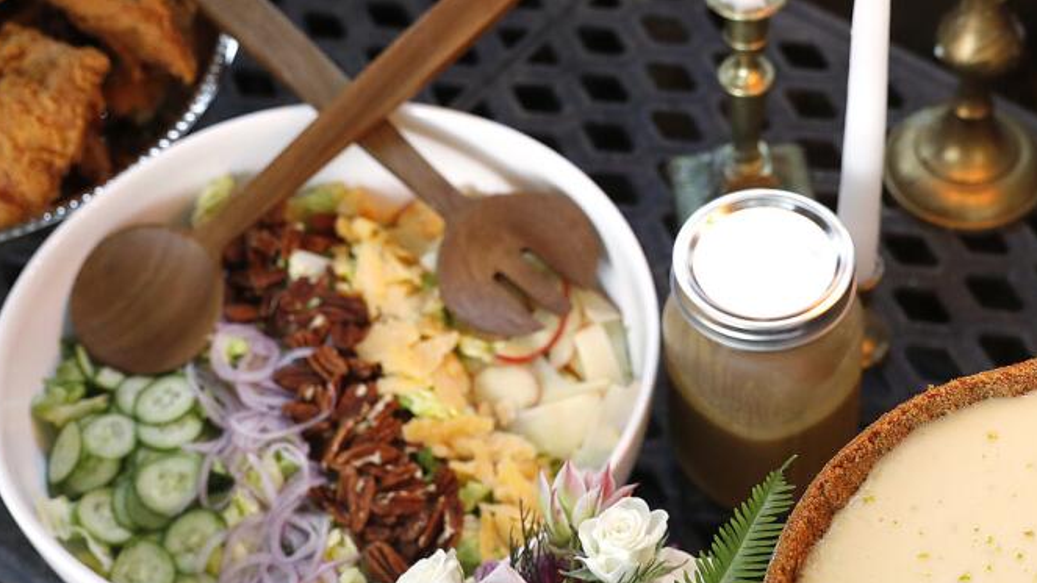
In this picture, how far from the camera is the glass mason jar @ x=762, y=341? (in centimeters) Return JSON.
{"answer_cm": 99.1}

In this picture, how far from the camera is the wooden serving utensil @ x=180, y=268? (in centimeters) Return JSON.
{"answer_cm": 113.0}

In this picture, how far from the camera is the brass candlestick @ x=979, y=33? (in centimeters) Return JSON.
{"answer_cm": 115.1}

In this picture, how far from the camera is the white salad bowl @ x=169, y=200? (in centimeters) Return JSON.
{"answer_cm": 116.2}

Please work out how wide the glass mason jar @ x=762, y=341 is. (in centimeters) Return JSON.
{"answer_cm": 7.6}

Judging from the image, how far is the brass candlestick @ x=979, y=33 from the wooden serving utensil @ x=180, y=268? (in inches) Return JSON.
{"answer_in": 14.1}

